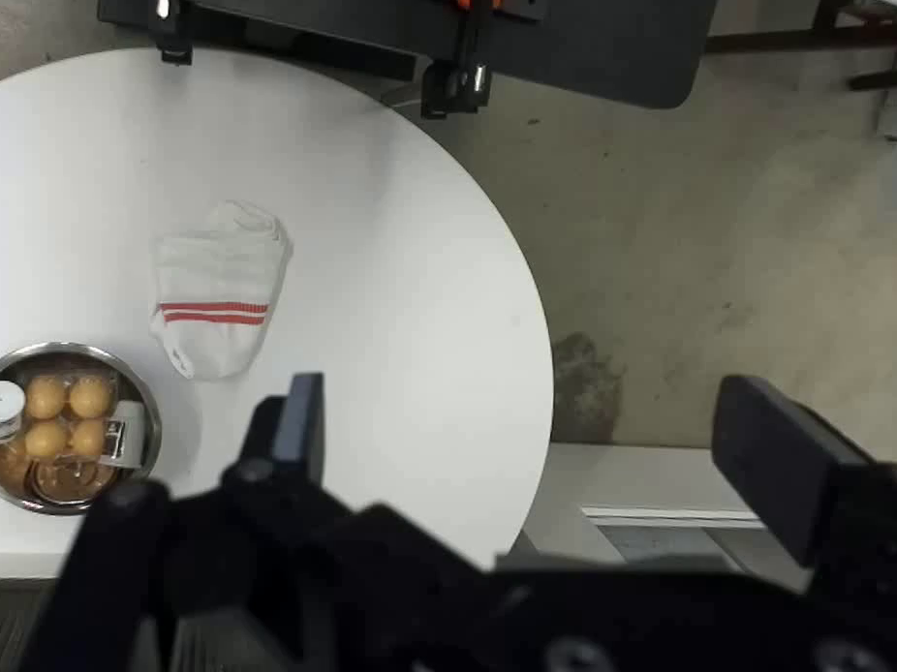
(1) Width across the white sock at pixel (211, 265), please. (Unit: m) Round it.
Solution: About 0.13 m, judging by the image.
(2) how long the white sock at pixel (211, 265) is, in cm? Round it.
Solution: Maybe 20 cm.
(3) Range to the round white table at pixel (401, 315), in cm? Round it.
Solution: Somewhere near 85 cm.
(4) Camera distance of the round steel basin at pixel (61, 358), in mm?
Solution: About 777 mm.
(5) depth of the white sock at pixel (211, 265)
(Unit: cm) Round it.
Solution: I'd estimate 78 cm.
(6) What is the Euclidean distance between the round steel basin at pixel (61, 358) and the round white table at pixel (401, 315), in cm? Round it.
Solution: The distance is about 38 cm.
